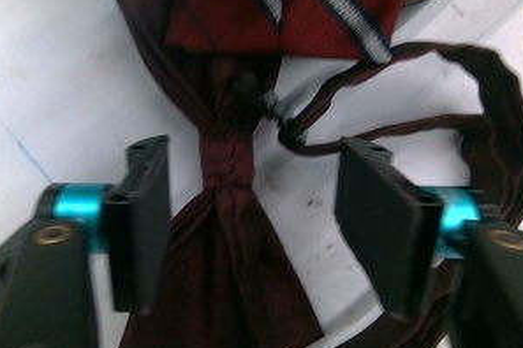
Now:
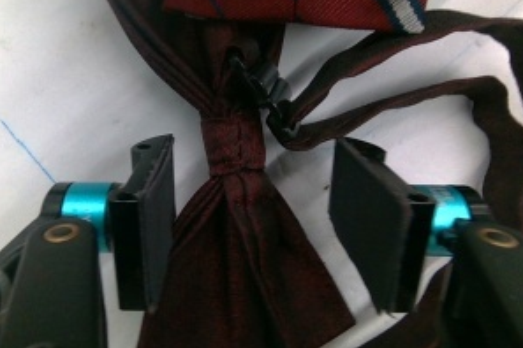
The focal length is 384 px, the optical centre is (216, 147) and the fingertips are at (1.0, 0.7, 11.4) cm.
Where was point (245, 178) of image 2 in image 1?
[235, 192]
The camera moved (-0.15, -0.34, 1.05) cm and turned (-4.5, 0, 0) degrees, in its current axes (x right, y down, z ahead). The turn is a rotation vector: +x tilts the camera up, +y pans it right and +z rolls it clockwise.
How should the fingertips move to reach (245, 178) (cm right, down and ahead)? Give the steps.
Same point in image 1: (235, 192)
Lens distortion: small
Without the rotation = (235, 192) rotated by (4.5, 0, 0) degrees = (235, 162)
Shift in y = 162 - 178 = -16 px
Pixels from centre = 162 - 147 = 15 px
Depth = (focal length * move down - pixels from centre * move ahead) / shift = (384 * (-0.34) - 15 * 1.05) / (-16) = (-130.56 - 15.75) / (-16) = -146.31 / (-16) = 9.1 cm
Right of the camera = (x - centre x) * depth / focal length = (245 - 216) * 9.1 / 384 = 0.7 cm
Down from the camera = (y - centre y) * depth / focal length = (178 - 147) * 9.1 / 384 = 0.7 cm
Offset = (right, down, depth) - fingertips = (0.7, 0.7, 9.1) - (1.0, 0.7, 11.4) = (-0.3, 0.0, -2.3) cm
Between the fingers? yes
